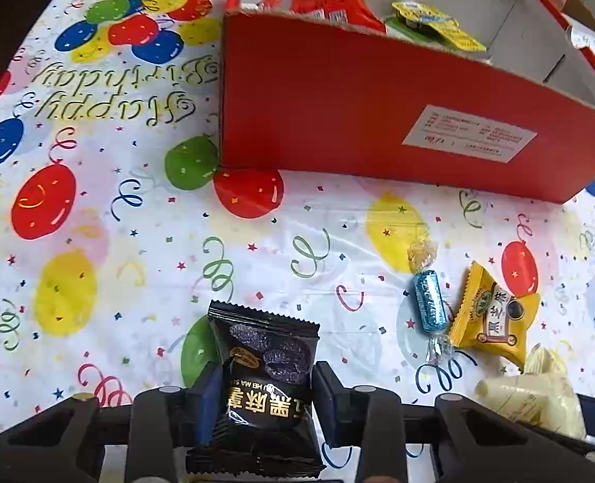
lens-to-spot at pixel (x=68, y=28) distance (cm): 28.2
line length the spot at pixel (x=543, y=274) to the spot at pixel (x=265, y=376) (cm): 22.2
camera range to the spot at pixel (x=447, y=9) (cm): 33.2
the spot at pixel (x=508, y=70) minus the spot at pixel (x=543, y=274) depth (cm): -9.0
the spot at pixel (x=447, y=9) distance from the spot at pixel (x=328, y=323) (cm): 34.1
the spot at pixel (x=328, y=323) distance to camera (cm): 20.4
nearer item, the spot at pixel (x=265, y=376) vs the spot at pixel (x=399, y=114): spot at pixel (x=265, y=376)
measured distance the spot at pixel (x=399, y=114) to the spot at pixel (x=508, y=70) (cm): 6.3
